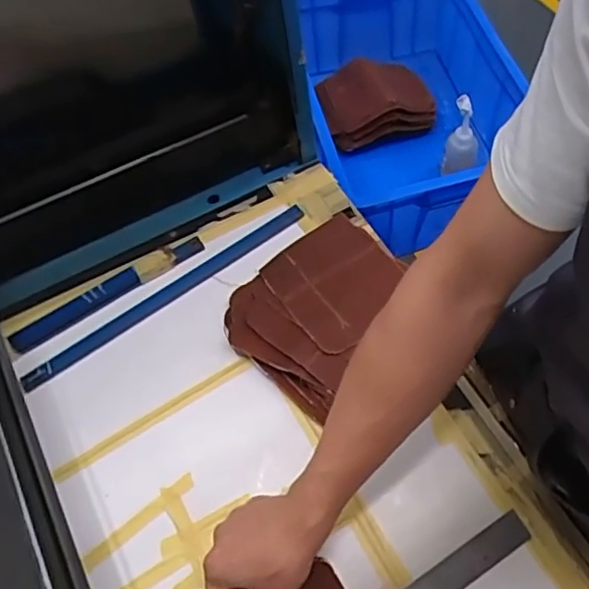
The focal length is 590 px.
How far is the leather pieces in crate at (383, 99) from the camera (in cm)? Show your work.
Edge pixels: (323, 114), (427, 86)
Physical span ≈ 21.3 cm
Span in the image = √((427 - 323)² + (114 - 86)²) = 108 px
Depth = focal length · physical span / span in the image = 590 · 21.3 / 108 = 116.4 cm
